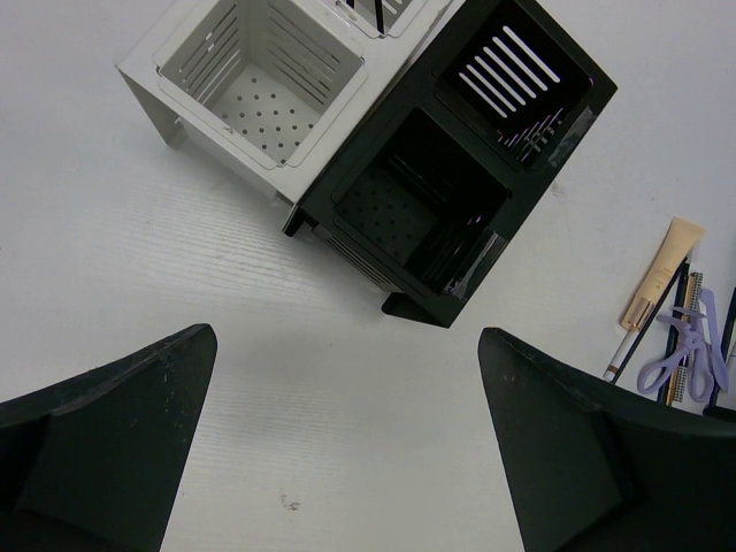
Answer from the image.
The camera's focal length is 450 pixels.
The approach-axis offset between the TCP and the beige tube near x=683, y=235 is 9 inches.
The TCP must translate sideways to align with the beige tube, by 12 inches to the right.
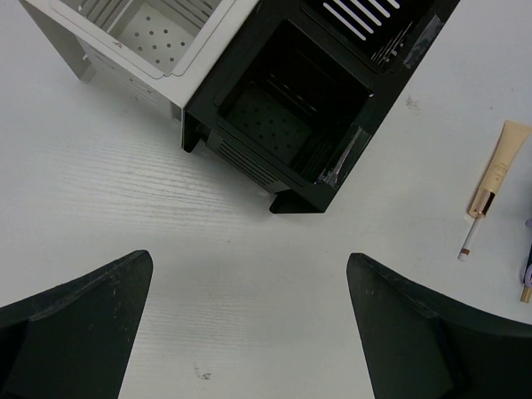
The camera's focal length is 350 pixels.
The approach-axis offset between the TCP and the beige tube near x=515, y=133 is 10 inches.
The TCP must translate sideways to align with the beige tube, by 12 inches to the right.
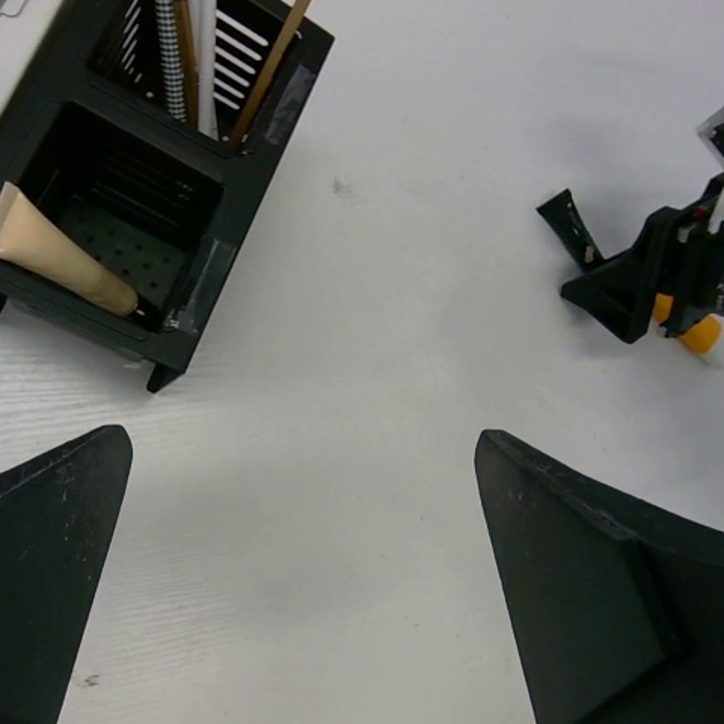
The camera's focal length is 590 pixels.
The approach-axis offset between the TCP and the black slotted plastic box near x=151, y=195 is 7 inches.
The TCP must translate sideways to align with the black slotted plastic box, by 3 inches to the left.
